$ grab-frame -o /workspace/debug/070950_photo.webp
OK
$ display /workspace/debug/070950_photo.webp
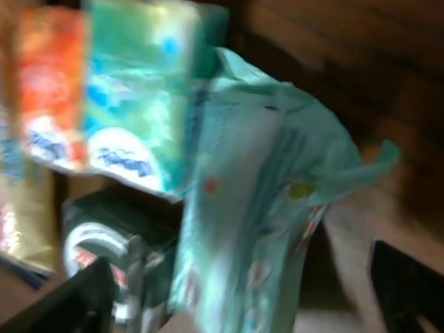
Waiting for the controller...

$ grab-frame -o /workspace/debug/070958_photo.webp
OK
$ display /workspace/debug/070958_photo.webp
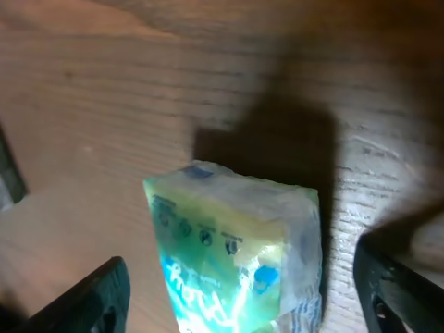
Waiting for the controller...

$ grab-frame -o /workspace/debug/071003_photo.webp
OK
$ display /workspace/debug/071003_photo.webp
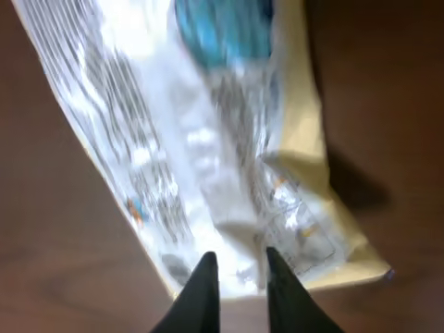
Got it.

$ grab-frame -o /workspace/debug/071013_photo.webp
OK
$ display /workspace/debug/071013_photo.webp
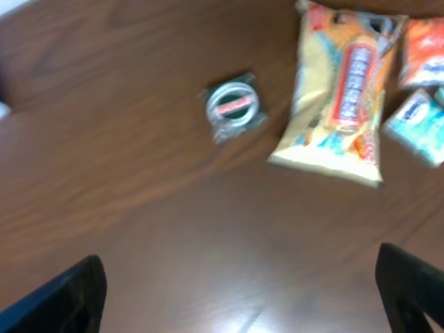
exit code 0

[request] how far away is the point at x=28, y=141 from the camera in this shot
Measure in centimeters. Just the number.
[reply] 44.7
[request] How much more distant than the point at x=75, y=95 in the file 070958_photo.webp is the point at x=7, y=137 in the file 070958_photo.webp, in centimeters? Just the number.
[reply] 5.3
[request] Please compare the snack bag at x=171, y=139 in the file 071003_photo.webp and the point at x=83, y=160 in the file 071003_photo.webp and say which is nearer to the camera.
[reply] snack bag at x=171, y=139 in the file 071003_photo.webp
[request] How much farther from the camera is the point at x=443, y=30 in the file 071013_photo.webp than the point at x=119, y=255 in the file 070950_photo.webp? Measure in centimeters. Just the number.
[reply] 18.6
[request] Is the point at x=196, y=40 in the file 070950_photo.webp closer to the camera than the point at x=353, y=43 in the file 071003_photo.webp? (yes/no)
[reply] yes
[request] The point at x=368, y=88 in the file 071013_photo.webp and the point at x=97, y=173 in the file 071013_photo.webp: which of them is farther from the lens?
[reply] point at x=97, y=173 in the file 071013_photo.webp
